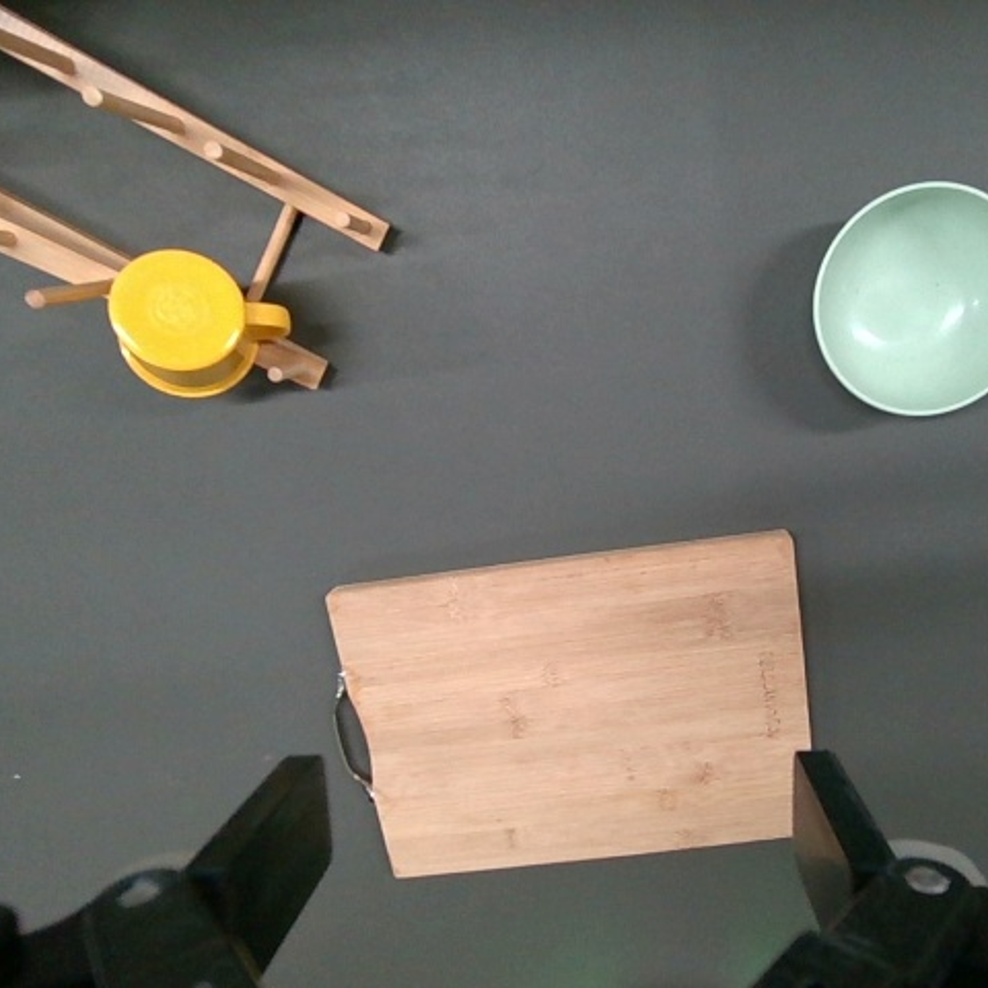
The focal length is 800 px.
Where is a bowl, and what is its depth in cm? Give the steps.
Location: (927, 299)
Endpoints: (927, 182), (927, 416)
Span in the image = 416 − 182 = 234 px
Real span ≈ 14.0 cm
Distance from the camera = focal length × real span / span in the image = 800 × 14.0 / 234 = 47.9 cm
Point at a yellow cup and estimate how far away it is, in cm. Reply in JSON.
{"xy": [186, 318], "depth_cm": 43.4}
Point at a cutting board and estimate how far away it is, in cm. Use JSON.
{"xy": [577, 702], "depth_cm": 58.2}
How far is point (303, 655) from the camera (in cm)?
59.2
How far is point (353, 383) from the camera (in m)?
0.544
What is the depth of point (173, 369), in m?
0.434
